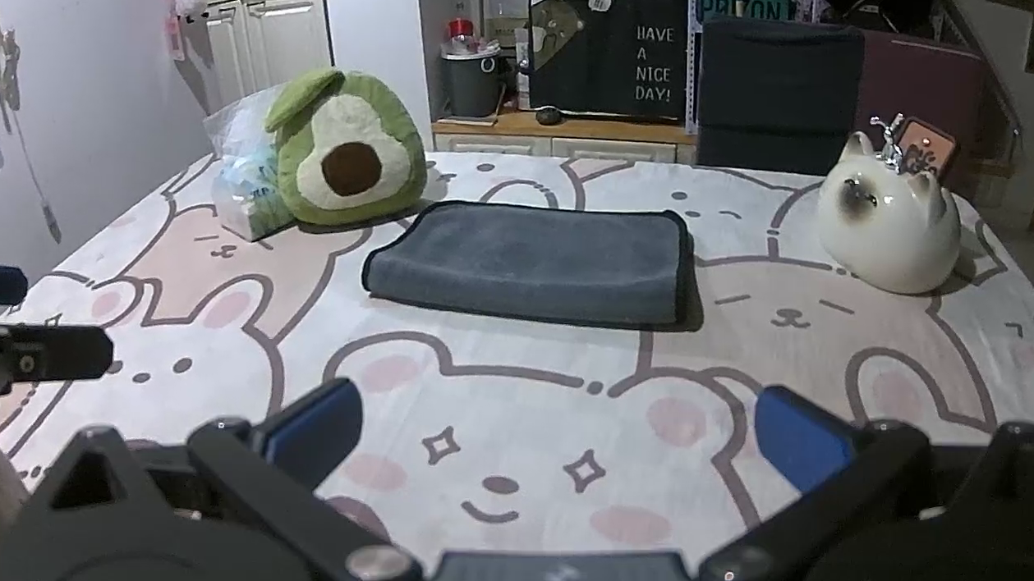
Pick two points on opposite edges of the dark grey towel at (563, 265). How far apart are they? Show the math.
Real size ≈ 30.0 cm
Endpoints: (369, 256), (691, 271)
Apparent size = √((691 − 369)² + (271 − 256)²) = 322 px
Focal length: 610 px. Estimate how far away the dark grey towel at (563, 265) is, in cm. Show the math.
Distance from the camera = focal length × real size / apparent size = 610 × 30.0 / 322 = 56.8 cm
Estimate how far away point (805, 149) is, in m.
1.37
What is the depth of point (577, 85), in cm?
236.9
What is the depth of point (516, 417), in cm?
43.4
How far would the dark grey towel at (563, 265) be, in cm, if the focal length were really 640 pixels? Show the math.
Distance from the camera = focal length × real size / apparent size = 640 × 30.0 / 322 = 59.6 cm
